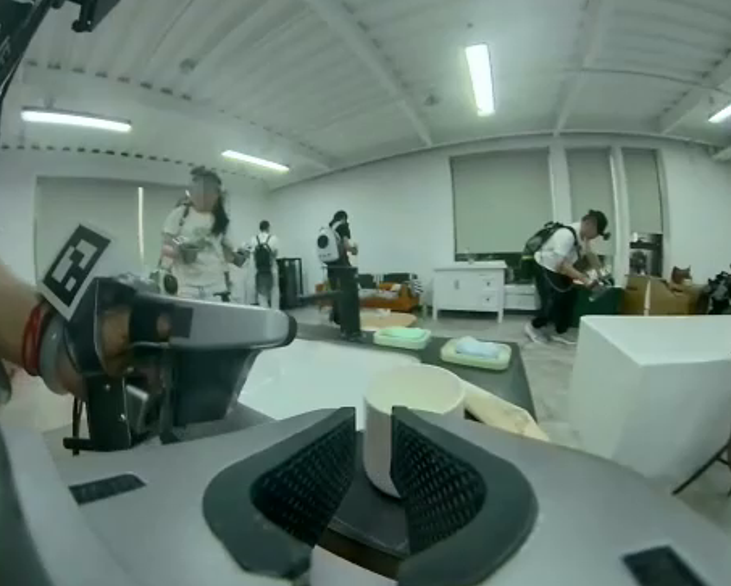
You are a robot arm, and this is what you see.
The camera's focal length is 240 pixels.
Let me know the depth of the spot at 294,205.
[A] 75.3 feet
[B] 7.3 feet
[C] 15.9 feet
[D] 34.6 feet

C

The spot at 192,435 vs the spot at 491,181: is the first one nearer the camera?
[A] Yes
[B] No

A

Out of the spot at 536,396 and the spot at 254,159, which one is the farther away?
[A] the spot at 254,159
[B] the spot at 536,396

A

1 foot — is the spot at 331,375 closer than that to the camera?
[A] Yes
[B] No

B

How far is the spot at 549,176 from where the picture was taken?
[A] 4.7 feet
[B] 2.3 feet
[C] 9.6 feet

C

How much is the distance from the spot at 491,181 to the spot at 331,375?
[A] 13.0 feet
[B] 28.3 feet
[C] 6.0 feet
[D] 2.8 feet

A

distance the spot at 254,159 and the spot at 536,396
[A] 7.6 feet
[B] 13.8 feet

B

